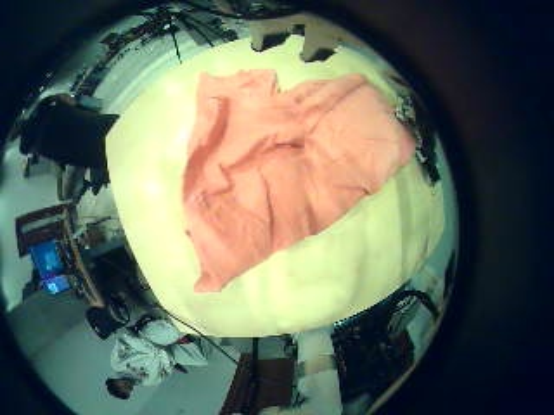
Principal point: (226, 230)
- the surface at 130,289 range from camera: 161.6 cm.
- the surface at 222,194 vs the surface at 108,223 closest: The surface at 222,194.
- distance camera to the surface at 251,116: 13.7 cm.
- viewer distance to the surface at 182,341: 85.3 cm.
- the surface at 153,261-to-surface at 139,270 depth gap: 123.6 cm.
